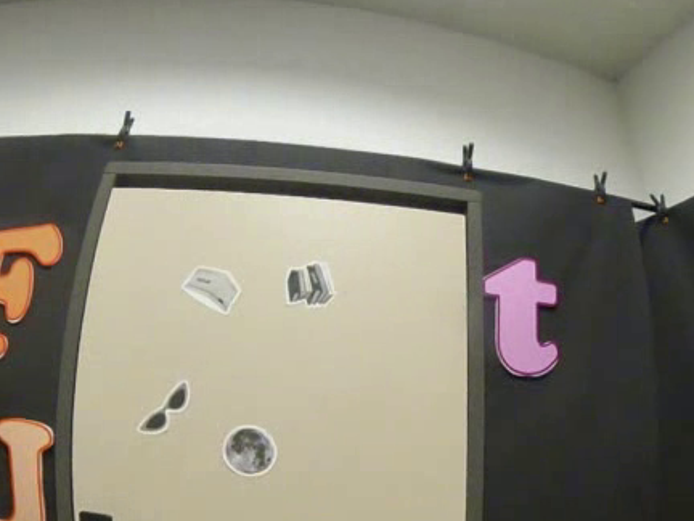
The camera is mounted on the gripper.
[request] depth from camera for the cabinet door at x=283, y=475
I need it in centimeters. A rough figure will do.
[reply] 40 centimeters
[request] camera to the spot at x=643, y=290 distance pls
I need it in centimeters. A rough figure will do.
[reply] 125 centimeters
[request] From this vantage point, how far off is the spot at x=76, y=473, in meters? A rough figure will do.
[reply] 0.38 meters
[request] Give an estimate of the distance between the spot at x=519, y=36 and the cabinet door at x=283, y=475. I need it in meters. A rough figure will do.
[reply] 2.51 meters
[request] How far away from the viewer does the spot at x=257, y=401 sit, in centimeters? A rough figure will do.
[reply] 43 centimeters
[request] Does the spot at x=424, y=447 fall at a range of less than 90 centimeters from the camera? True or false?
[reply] true
